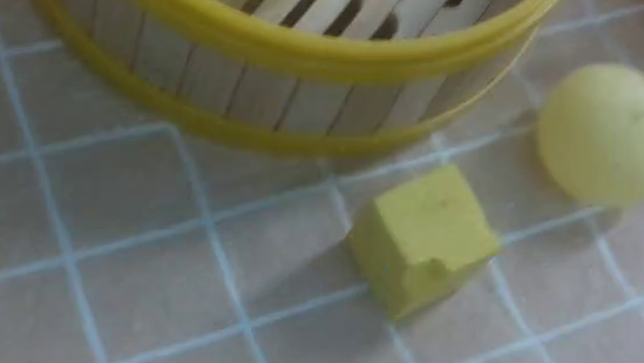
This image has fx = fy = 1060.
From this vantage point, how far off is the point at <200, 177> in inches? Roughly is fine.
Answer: Roughly 15 in.
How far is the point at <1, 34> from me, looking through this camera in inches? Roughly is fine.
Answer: Roughly 15 in.
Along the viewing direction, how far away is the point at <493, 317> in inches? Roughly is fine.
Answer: Roughly 15 in.
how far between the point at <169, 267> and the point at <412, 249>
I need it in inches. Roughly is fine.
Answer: Roughly 3 in.
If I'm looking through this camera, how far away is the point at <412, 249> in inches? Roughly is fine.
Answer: Roughly 13 in.
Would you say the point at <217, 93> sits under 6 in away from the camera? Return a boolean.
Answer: False
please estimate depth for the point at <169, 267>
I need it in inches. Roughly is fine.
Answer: Roughly 14 in.
